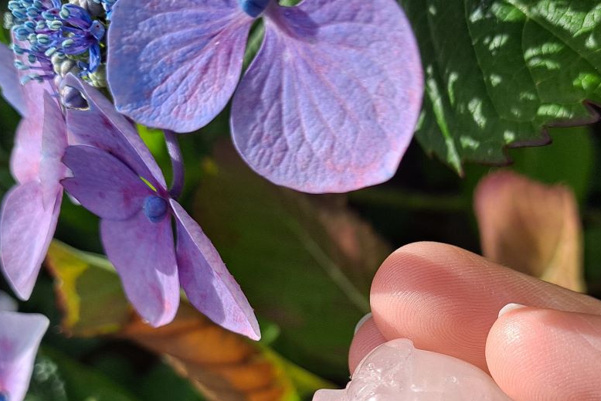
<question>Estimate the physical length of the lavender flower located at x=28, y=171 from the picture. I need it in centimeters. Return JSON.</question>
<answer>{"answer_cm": 3.1}</answer>
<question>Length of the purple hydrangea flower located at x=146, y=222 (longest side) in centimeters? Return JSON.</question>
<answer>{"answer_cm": 3.8}</answer>
